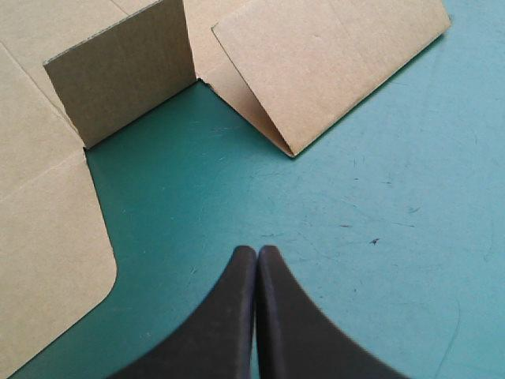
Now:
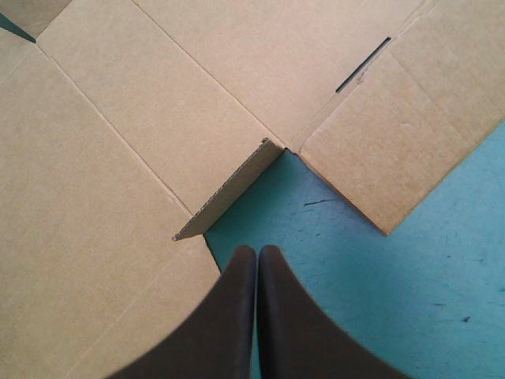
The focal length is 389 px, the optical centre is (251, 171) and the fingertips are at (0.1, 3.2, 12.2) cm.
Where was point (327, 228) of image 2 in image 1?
[231, 152]
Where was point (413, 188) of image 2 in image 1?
[322, 107]
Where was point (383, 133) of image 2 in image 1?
[296, 38]
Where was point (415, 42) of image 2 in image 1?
out of view
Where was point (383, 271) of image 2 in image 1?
[288, 193]
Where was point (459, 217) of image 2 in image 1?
[366, 144]
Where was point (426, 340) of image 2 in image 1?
[332, 264]
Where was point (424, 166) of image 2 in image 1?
[333, 87]
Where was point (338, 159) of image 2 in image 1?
[251, 50]
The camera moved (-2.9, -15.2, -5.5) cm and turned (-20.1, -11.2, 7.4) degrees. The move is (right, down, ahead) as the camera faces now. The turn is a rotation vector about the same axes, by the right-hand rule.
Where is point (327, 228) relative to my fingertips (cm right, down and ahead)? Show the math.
Same point in image 1: (231, 152)
Lens distortion: small
Corrected for the turn = (231, 152) rotated by (20.1, 11.2, -7.4) degrees = (298, 4)
Disparity in y = 4 − 228 = -224 px
Pixels from centre = 4 − 171 = -167 px
Depth = (focal length × move down − pixels from centre × move ahead) / disparity = (389 × (-15.2) − (-167) × (-5.5)) / (-224) = (-5912.8 − 918.5) / (-224) = -6831.3 / (-224) = 30.5 cm
Right of the camera = (x − centre x) × depth / focal length = (327 − 251) × 30.5 / 389 = 6.0 cm
Down from the camera = (y − centre y) × depth / focal length = (228 − 171) × 30.5 / 389 = 4.5 cm
From the fingertips = (right, down, depth) − fingertips = (6.0, 4.5, 30.5) − (0.1, 3.2, 12.2) = (5.9, 1.3, 18.3) cm
Between the fingers? no
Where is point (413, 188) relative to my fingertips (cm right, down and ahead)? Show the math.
Same point in image 1: (322, 107)
Lens distortion: small
Corrected for the turn = (322, 107) rotated by (20.1, 11.2, -7.4) degrees = (401, -75)
Disparity in y = -75 − 188 = -263 px
Pixels from centre = -75 − 171 = -246 px
Depth = (focal length × move down − pixels from centre × move ahead) / disparity = (389 × (-15.2) − (-246) × (-5.5)) / (-263) = (-5912.8 − 1353) / (-263) = -7265.8 / (-263) = 27.6 cm
Right of the camera = (x − centre x) × depth / focal length = (413 − 251) × 27.6 / 389 = 11.5 cm
Down from the camera = (y − centre y) × depth / focal length = (188 − 171) × 27.6 / 389 = 1.2 cm
From the fingertips = (right, down, depth) − fingertips = (11.5, 1.2, 27.6) − (0.1, 3.2, 12.2) = (11.4, -2.0, 15.4) cm
Between the fingers? no
